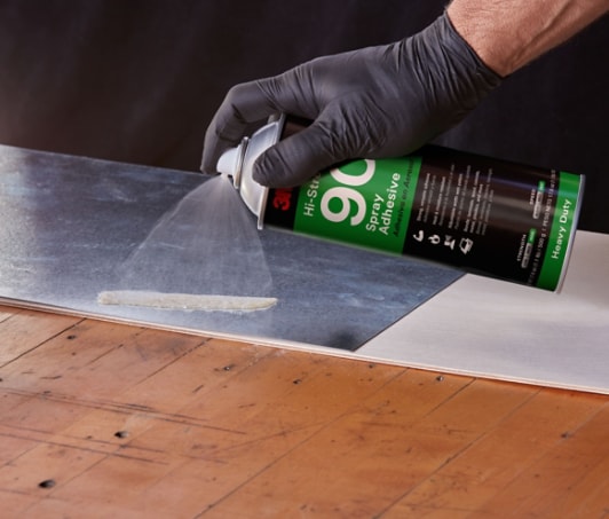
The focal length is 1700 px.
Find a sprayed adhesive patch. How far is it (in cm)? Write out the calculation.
Location: (184, 301)
Edges: (97, 297), (274, 304)
Span in pixels = sqrt((274 - 97)^2 + (304 - 297)^2) = 177 px
Real span: about 11.1 cm
Distance from the camera = focal length * real span / span in pixels = 1700 * 11.1 / 177 = 106.6 cm
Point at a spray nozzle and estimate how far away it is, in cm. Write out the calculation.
Location: (234, 162)
Edges: (232, 185), (243, 138)
Span in pixels = sqrt((243 - 232)^2 + (185 - 138)^2) = 48 px
Real span: about 2.9 cm
Distance from the camera = focal length * real span / span in pixels = 1700 * 2.9 / 48 = 102.7 cm
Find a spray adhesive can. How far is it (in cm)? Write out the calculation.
Location: (427, 209)
Edges: (218, 167), (575, 229)
Span in pixels = sqrt((575 - 218)^2 + (229 - 167)^2) = 362 px
Real span: about 21.2 cm
Distance from the camera = focal length * real span / span in pixels = 1700 * 21.2 / 362 = 99.6 cm
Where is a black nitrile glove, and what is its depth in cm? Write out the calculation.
Location: (357, 103)
Edges: (204, 149), (485, 67)
Span in pixels = sqrt((485 - 204)^2 + (149 - 67)^2) = 293 px
Real span: about 17.6 cm
Distance from the camera = focal length * real span / span in pixels = 1700 * 17.6 / 293 = 102.1 cm
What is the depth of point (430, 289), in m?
1.13
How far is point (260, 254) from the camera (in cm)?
115.7
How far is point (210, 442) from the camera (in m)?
0.90
